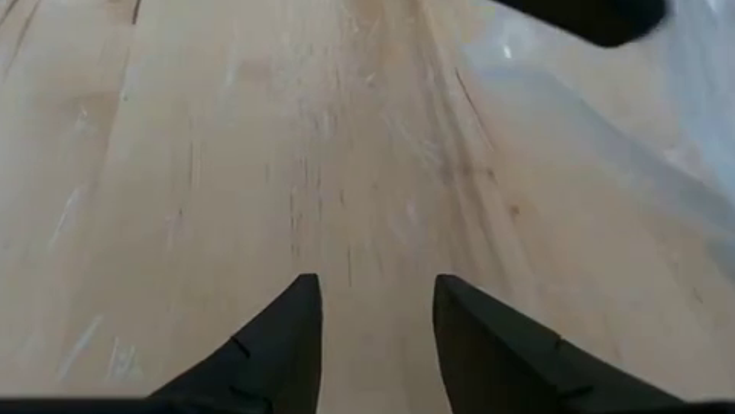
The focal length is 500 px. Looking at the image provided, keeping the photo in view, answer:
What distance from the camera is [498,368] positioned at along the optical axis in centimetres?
7.6

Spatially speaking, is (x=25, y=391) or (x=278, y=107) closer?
(x=25, y=391)

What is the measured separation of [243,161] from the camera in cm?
16.9

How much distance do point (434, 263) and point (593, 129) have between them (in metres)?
0.092

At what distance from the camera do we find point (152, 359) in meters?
0.124

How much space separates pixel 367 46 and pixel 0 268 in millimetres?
158

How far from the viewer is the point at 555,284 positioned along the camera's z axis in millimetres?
151

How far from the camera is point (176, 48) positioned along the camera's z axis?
20.3 cm

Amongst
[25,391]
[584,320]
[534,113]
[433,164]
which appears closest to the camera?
[25,391]

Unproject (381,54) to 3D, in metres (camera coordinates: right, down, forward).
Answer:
(0.006, -0.065, 0.213)

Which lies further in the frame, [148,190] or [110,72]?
[110,72]

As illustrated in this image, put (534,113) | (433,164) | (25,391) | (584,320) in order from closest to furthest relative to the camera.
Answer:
(25,391)
(584,320)
(433,164)
(534,113)

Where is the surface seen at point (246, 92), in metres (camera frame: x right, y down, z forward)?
(-0.047, -0.044, 0.190)

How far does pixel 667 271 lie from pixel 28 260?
7.56 inches

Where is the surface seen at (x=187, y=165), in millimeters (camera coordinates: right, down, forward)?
(-61, -14, 165)

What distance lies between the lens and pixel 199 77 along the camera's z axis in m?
0.193

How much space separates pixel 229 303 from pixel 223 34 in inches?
5.04

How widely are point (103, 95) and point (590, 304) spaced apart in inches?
7.17

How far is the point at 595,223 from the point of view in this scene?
0.167 m

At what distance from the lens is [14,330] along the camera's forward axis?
0.124 meters

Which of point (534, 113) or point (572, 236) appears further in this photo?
point (534, 113)

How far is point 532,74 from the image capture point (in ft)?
0.700

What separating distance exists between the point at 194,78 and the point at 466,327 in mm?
153
